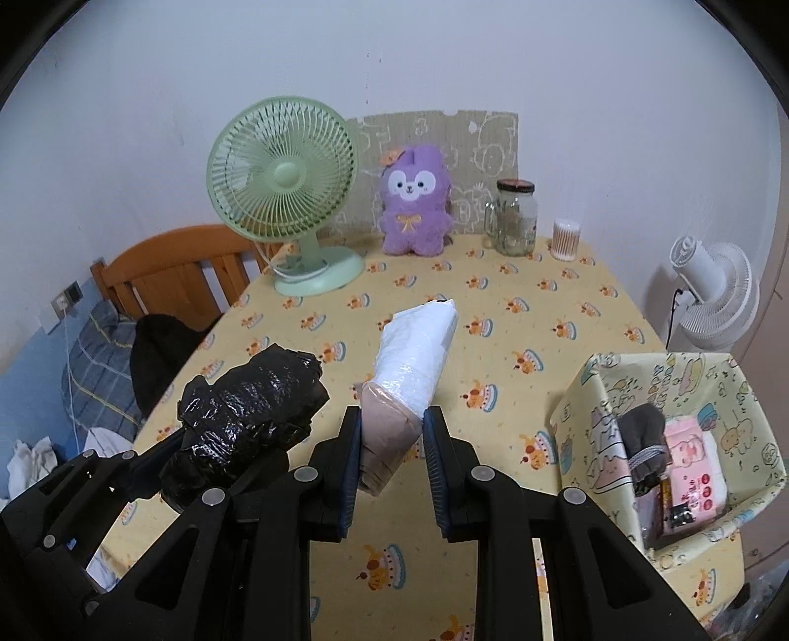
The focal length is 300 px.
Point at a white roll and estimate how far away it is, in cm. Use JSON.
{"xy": [414, 359], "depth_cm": 12.8}
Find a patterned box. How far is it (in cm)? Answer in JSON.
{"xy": [592, 395], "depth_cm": 16.8}
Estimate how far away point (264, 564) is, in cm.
4.6
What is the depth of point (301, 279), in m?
0.501
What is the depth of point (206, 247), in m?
0.688
